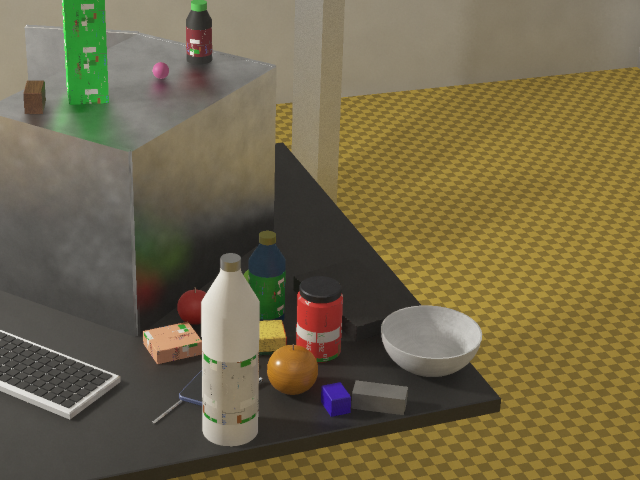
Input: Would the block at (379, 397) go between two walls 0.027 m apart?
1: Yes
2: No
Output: 2
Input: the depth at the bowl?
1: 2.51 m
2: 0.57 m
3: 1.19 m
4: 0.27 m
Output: 1
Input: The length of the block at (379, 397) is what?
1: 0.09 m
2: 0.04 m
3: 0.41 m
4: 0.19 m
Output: 1
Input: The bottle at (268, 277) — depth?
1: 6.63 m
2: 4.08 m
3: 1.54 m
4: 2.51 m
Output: 4
